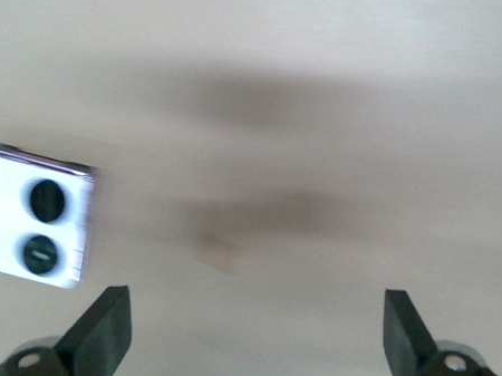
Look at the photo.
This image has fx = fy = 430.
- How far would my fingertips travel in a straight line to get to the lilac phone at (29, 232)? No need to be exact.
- About 0.21 meters.
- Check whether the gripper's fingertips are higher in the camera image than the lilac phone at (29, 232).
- No.
